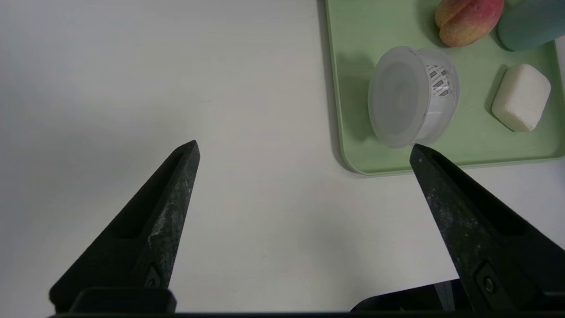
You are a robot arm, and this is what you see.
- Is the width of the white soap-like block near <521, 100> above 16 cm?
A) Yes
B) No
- B)
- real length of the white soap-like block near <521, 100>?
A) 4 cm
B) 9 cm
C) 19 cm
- B)
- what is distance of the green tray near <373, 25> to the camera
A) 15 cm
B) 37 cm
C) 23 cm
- B)
